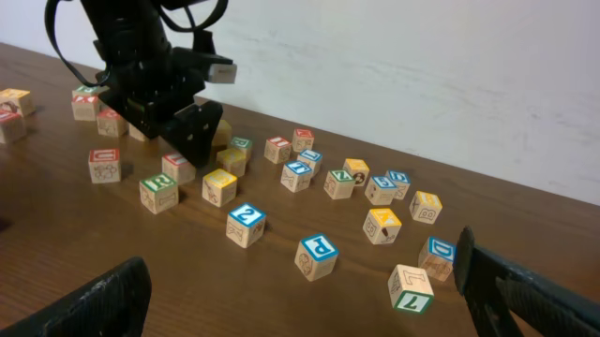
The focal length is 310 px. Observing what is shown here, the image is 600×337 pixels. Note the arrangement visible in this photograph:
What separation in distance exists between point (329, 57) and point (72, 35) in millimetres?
565

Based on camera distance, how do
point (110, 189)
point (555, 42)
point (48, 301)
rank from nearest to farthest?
point (48, 301) → point (110, 189) → point (555, 42)

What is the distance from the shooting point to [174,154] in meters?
0.39

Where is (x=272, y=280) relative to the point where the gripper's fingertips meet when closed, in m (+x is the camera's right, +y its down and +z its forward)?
(-0.024, 0.074, 0.198)

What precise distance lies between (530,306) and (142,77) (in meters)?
0.31

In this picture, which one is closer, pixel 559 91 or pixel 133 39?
pixel 133 39

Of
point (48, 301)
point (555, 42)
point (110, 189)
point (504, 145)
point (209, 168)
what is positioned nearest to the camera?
point (48, 301)

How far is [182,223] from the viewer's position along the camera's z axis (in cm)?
33.3

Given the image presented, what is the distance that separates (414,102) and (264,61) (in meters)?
0.29

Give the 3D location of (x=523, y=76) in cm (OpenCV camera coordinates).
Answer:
(37.4, -15.1, 49.8)

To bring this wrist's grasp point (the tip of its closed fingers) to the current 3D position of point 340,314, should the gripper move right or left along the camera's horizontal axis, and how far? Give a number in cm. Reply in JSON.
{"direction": "right", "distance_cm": 4.0}

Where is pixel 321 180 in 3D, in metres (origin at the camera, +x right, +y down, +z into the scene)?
(0.036, 0.020, 0.463)

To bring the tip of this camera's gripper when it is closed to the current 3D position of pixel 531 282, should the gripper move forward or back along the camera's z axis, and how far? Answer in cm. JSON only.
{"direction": "back", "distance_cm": 2.7}

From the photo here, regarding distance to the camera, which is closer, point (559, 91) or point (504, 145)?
point (559, 91)

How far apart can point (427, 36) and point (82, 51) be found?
714mm

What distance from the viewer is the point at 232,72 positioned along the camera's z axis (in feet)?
1.19

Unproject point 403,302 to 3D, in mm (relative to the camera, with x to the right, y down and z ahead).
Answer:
(100, 128, 285)

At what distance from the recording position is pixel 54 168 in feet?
1.21

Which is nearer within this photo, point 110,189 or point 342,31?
point 110,189

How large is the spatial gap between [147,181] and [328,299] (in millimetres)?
229

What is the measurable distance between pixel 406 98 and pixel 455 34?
126 mm

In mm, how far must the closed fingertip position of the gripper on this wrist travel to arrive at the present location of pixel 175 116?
244

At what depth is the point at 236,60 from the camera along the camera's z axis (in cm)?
59.7

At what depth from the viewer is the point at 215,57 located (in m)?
0.34

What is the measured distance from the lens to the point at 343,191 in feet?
1.40

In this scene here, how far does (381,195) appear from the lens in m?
0.43

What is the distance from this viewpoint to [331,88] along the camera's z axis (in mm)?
580
